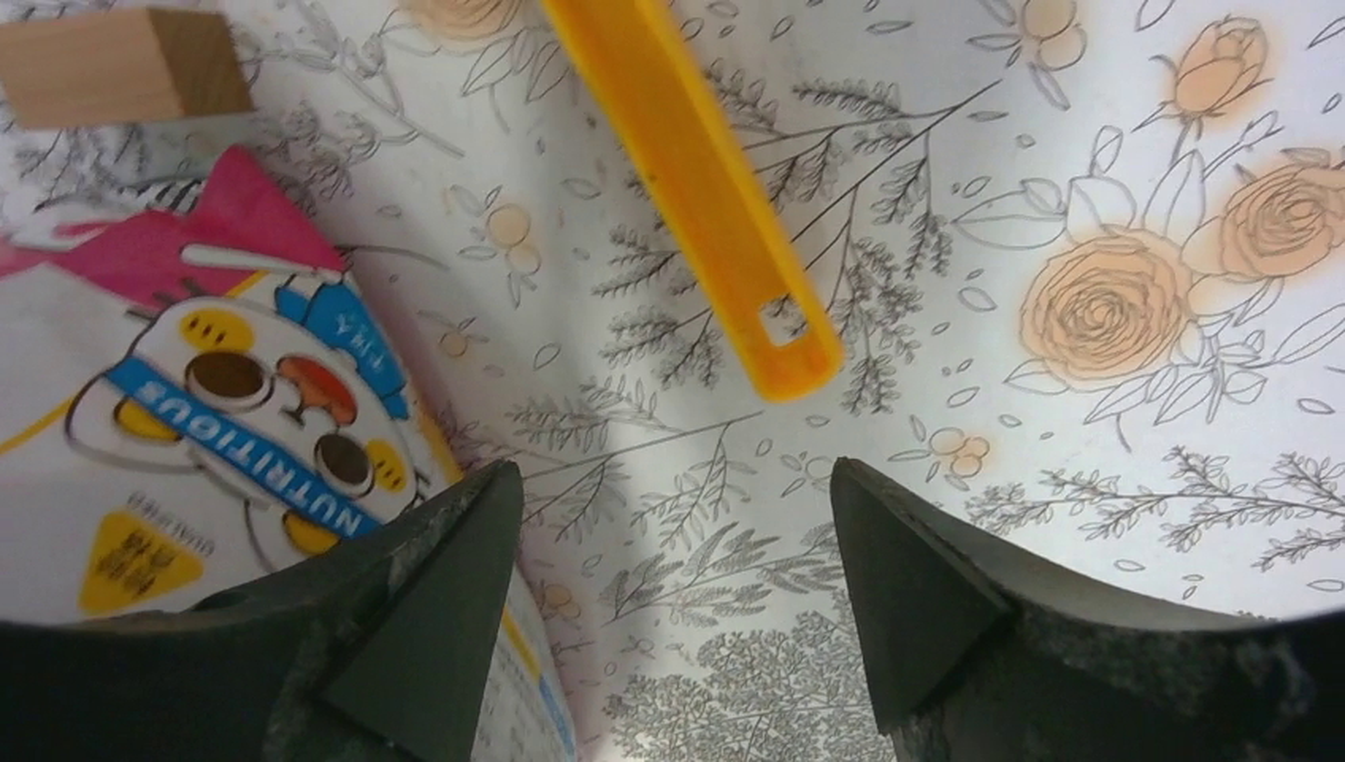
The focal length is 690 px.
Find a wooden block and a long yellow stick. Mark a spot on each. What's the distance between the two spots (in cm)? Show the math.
Wooden block: at (119, 65), depth ≈ 16.3 cm
Long yellow stick: at (698, 191), depth ≈ 15.7 cm
Difference in the image plane ≈ 14.3 cm
Depth difference = 16.3 - 15.7 = 0.6 cm
Distance = √(difference in the image plane² + depth difference²) = √(14.3² + 0.6²) = 14.3 cm
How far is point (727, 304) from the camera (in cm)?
17.0
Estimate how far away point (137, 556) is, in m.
0.11
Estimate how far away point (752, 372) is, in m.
0.18
